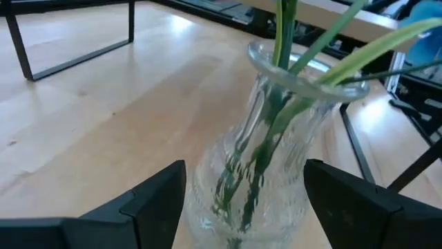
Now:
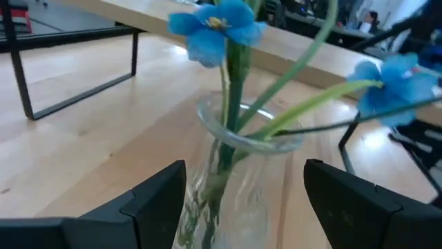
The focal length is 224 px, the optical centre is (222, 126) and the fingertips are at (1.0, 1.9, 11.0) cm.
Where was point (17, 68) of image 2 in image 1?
[13, 32]
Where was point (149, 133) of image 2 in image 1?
[150, 95]
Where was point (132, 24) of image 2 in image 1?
out of view
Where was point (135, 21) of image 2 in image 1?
out of view
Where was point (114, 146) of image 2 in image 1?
[116, 106]
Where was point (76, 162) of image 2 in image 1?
[78, 120]
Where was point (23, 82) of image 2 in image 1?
[21, 45]
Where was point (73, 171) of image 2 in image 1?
[75, 129]
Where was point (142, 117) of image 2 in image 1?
[142, 81]
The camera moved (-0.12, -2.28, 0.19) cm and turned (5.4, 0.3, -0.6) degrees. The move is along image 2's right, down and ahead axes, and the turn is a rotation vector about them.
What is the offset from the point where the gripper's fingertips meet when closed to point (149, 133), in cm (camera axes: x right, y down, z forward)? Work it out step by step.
In image 1: (150, 95)
Lens distortion: small
Without the rotation = (150, 95) rotated by (-5.4, -0.3, 0.6) degrees = (150, 116)
Disparity in y = 116 - 133 = -17 px
Pixels from centre = 116 - 126 = -10 px
Depth = (focal length × move down - pixels from centre × move ahead) / disparity = (224 × (-2.28) - (-10) × 0.19) / (-17) = (-510.72 - (-1.9)) / (-17) = -508.82 / (-17) = 29.9 cm
Right of the camera = (x - centre x) × depth / focal length = (149 - 222) × 29.9 / 224 = -9.7 cm
Down from the camera = (y - centre y) × depth / focal length = (133 - 126) × 29.9 / 224 = 0.9 cm
Offset = (right, down, depth) - fingertips = (-9.7, 0.9, 29.9) - (1.0, 1.9, 11.0) = (-10.7, -1.0, 18.9) cm
Between the fingers? no
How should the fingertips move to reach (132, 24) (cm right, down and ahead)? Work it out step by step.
In image 1: out of view, so can't triangulate
Depth by eye ≈ 17.9 cm
Right of the camera = (x - centre x) × depth / focal length = (132 - 222) × 17.9 / 224 = -7.2 cm
Down from the camera = (y - centre y) × depth / focal length = (24 - 126) × 17.9 / 224 = -8.2 cm
Offset = (right, down, depth) - fingertips = (-7.2, -8.2, 17.9) - (1.0, 1.9, 11.0) = (-8.2, -10.1, 6.9) cm
Between the fingers? no
